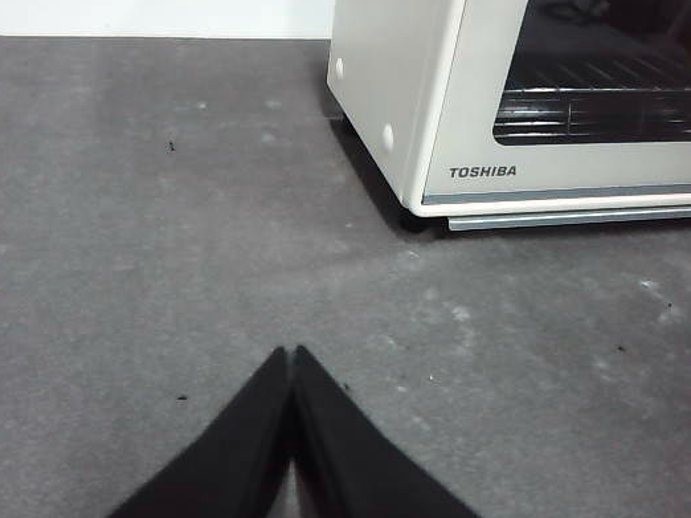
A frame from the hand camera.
At what distance from the camera does the toaster oven at (518, 52) appear? Use inches.

12 in

In which direction and by how much should the end effector translate sideways to align with the toaster oven at (518, 52)? Use inches.

right by 4 in

